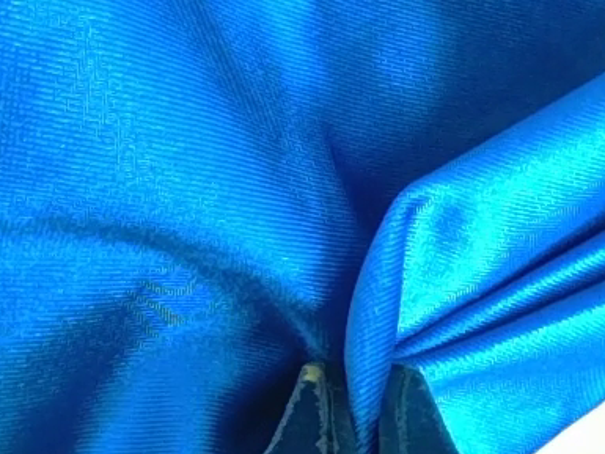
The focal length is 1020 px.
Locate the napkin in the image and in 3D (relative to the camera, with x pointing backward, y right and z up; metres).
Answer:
(63, 117), at (-0.133, -0.030, 0.014)

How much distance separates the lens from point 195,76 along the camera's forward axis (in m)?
0.140

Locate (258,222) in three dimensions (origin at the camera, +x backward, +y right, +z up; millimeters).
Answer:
(-142, -6, 1)

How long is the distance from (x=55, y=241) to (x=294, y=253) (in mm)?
32

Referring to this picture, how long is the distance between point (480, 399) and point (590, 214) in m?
0.033

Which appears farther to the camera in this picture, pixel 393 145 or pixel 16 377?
pixel 393 145

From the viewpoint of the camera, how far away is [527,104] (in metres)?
0.165

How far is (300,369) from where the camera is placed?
0.476 ft

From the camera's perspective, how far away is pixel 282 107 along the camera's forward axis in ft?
0.486

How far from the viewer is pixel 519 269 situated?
152mm

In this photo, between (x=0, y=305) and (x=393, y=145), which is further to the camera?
(x=393, y=145)

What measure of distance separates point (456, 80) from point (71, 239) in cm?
6.4

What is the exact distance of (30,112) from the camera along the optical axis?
13.2cm

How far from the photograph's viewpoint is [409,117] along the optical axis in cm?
15.7

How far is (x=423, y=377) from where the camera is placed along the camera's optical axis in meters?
0.143

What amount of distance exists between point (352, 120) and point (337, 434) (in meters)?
0.057

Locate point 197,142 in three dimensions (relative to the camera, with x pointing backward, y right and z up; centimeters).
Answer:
(-13.9, -1.4, 1.1)
